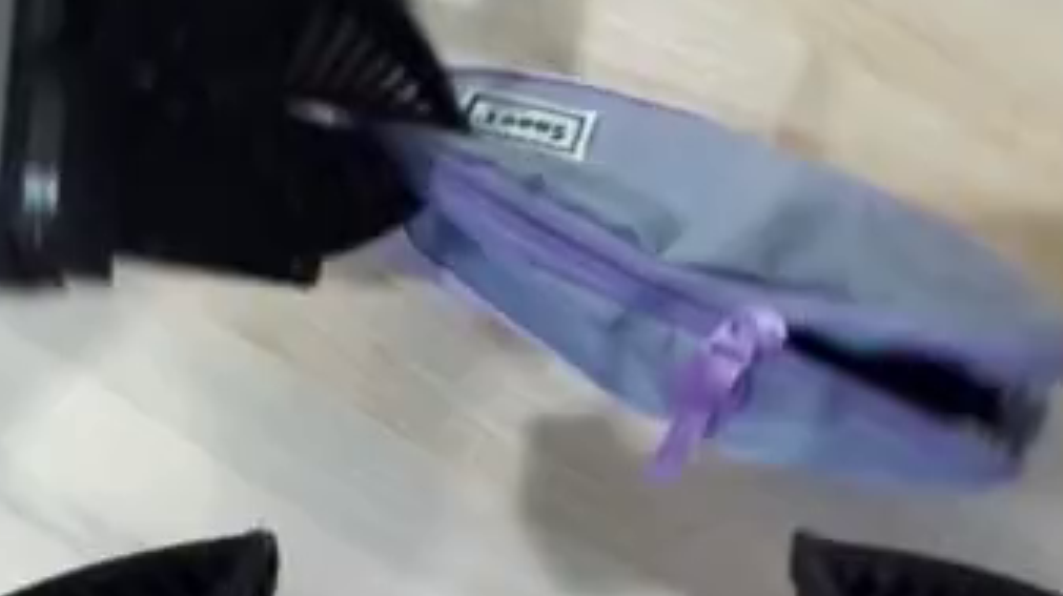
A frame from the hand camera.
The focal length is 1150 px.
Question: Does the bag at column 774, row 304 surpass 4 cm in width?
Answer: yes

